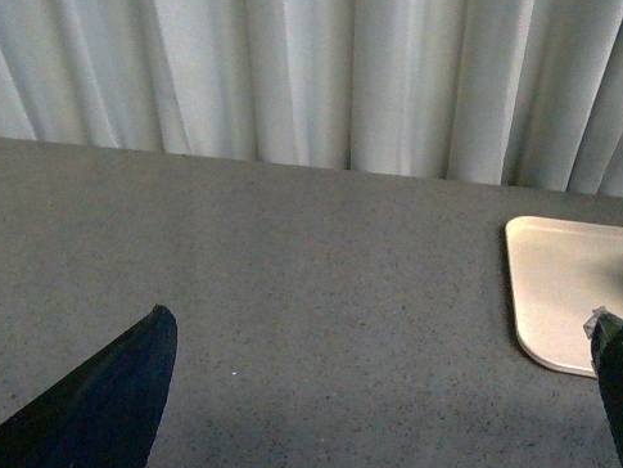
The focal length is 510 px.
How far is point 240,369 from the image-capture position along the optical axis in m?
0.400

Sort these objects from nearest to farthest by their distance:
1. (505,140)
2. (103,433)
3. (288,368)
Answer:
(103,433) < (288,368) < (505,140)

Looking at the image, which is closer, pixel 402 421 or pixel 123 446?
pixel 123 446

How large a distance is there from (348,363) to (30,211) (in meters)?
0.431

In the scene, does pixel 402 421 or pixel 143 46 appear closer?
pixel 402 421

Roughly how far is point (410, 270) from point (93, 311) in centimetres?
29.5

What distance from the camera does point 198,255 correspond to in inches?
20.99

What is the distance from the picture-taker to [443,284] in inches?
19.19

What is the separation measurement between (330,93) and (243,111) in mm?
123

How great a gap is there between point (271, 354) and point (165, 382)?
0.325 metres

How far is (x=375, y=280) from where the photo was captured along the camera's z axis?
19.47 inches

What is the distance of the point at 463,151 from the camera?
0.653m

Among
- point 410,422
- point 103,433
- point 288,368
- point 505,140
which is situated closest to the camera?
point 103,433

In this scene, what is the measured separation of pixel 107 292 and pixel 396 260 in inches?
10.97

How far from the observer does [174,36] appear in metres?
0.617

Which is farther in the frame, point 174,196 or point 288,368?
point 174,196

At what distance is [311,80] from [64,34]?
0.315 m

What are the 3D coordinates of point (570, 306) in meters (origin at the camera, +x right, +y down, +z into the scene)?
(0.236, 0.066, 0.457)

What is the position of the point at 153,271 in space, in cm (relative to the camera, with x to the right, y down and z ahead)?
(-15.3, 3.7, 50.8)

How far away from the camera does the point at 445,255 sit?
52.9 cm

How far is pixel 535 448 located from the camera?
33.9 centimetres

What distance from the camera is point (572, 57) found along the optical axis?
55.2cm

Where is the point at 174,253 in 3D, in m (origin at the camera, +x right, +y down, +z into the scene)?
(-0.141, 0.020, 0.536)
